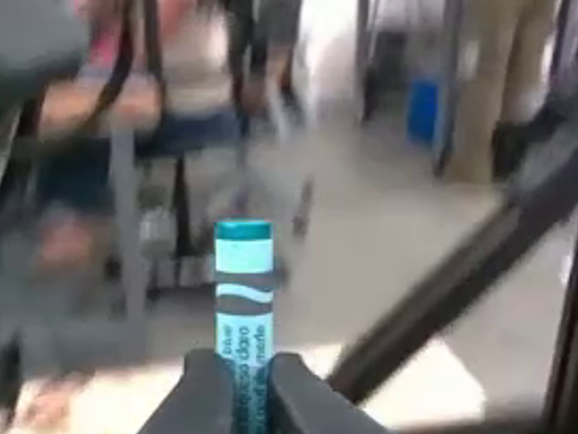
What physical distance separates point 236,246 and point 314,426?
3.2cm

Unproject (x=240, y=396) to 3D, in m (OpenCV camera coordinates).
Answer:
(-0.007, 0.025, 0.093)

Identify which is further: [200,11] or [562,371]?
[200,11]

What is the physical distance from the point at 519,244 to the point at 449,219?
8.172 feet

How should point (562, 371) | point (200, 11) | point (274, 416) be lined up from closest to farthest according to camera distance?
point (274, 416)
point (562, 371)
point (200, 11)

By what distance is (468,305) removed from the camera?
13.52 inches

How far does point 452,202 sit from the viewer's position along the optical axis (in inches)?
116.36

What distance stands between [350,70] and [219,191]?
1359mm

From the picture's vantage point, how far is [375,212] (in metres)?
2.81

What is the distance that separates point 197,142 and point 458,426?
1312 millimetres

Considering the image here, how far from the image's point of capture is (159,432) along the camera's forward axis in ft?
0.24

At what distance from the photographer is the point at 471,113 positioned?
9.671 ft

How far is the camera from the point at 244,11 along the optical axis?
1685 millimetres

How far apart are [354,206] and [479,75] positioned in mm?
702

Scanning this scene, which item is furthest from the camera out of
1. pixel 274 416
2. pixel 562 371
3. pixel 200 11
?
pixel 200 11

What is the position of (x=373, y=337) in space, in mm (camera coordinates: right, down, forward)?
(41, 61, 349)

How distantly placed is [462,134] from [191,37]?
1.67 meters

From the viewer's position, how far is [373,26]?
3534mm

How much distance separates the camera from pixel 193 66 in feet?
5.30

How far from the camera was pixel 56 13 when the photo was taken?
25.2 centimetres

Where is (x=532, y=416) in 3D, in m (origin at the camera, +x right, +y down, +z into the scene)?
(0.148, 0.123, 0.440)

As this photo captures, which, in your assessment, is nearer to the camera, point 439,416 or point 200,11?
point 439,416
